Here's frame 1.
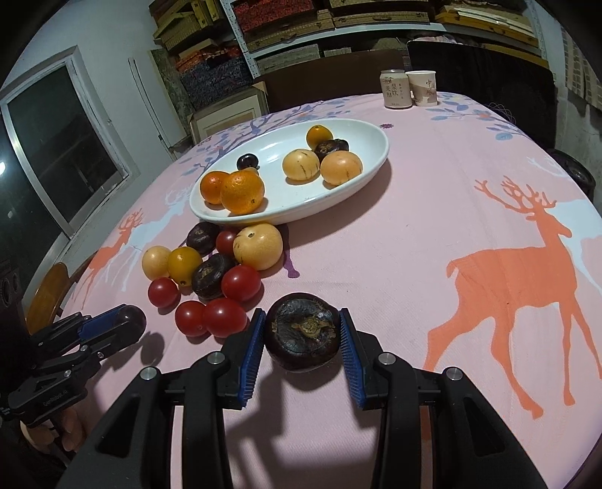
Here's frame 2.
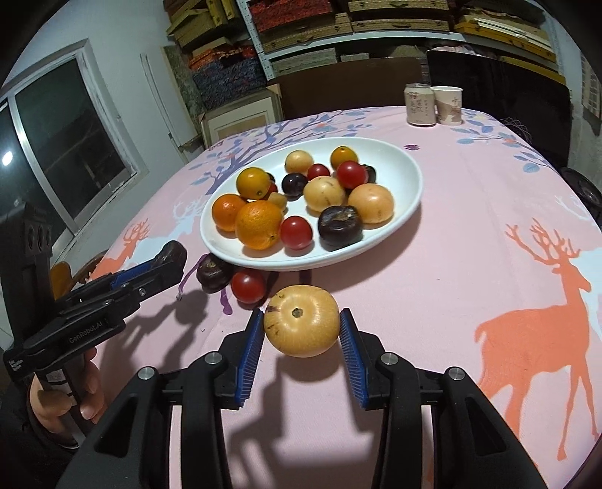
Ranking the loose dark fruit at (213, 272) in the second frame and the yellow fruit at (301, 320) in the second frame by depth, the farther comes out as the loose dark fruit.
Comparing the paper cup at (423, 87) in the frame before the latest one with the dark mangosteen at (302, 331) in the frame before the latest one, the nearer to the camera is the dark mangosteen.
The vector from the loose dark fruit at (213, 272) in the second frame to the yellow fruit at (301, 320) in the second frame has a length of 0.134 m.
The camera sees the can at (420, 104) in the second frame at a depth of 0.343 m.
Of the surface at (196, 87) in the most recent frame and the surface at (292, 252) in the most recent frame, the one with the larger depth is the surface at (196, 87) in the most recent frame.
